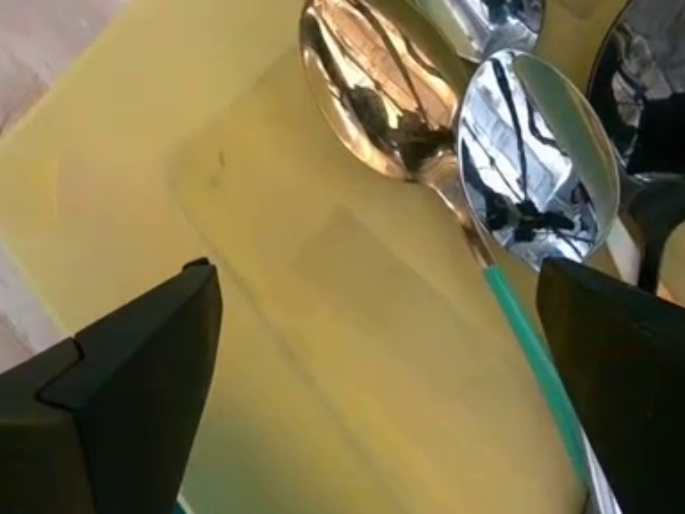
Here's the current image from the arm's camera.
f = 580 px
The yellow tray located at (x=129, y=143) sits 5 inches from the gripper's fingertips.
